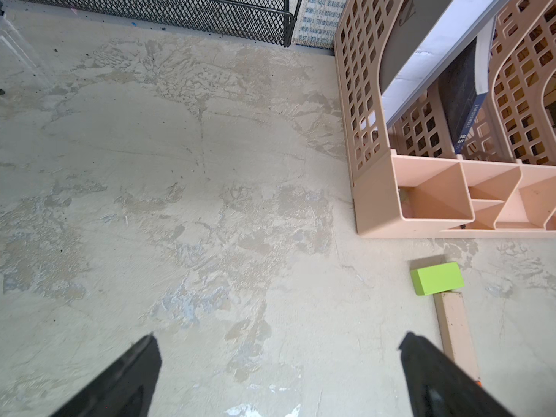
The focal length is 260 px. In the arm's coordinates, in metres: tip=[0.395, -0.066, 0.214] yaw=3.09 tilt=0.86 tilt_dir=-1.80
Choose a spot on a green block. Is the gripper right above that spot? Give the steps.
Green block: at (437, 278)
Where the gripper would land: (251, 325)
Error right in the image ~ 0.223 m
Error up in the image ~ 0.048 m
Image right, in the arm's axes = (cos(yaw), sin(yaw)) = (cos(3.09), sin(3.09)) = (-0.999, 0.052)
Image up, in the arm's axes = (-sin(yaw), cos(yaw)) = (-0.052, -0.999)
Move = error right * image right + error up * image up = 0.223 * (-0.999, 0.052) + 0.048 * (-0.052, -0.999) = (-0.225, -0.036) m
New position = tip + move = (0.395, -0.066) + (-0.225, -0.036) = (0.170, -0.102) m
Distance to move = sqrt((-0.225)**2 + (-0.036)**2) = 0.228 m
Lined up (within 0.02 m)? 0.228 >= 0.02, so no
